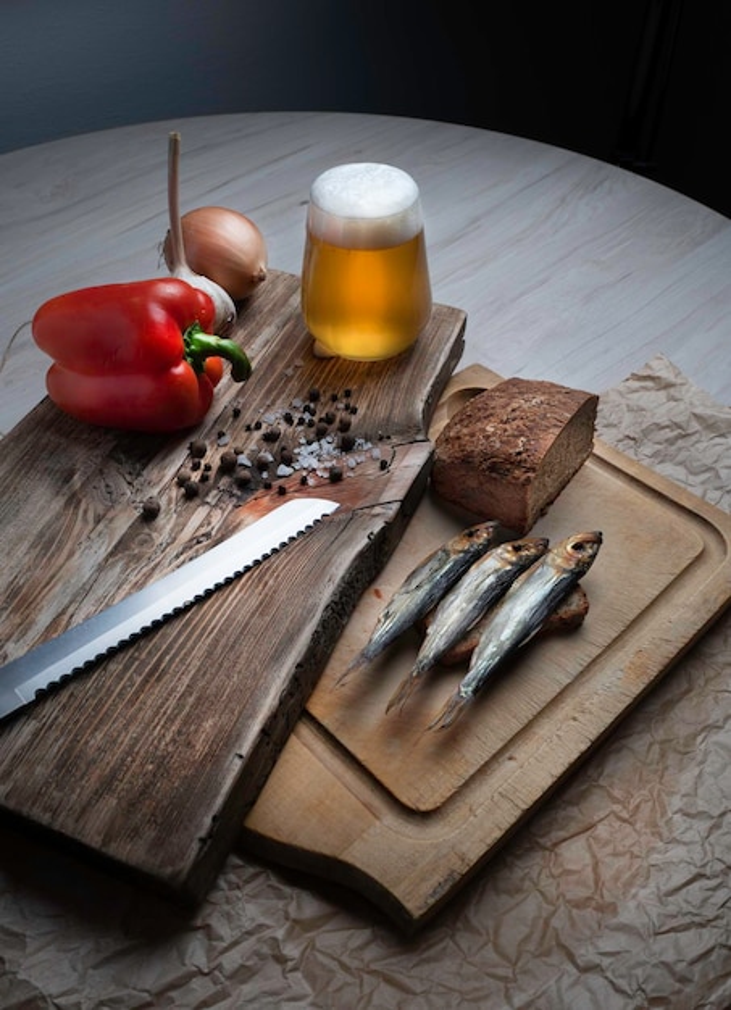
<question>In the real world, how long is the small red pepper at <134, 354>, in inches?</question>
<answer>Around 4.9 inches, longest side.</answer>
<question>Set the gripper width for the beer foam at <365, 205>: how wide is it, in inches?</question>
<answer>Around 2.4 inches across.</answer>
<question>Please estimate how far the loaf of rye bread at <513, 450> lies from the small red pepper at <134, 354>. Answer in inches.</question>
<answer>That's roughly 8.7 inches.</answer>
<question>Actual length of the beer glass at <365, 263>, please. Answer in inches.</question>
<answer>Approximately 4.5 inches.</answer>
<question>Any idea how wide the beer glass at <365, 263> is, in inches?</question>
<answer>About 2.8 inches across.</answer>
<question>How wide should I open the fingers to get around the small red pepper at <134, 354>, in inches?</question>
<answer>I'd estimate 3.3 inches.</answer>
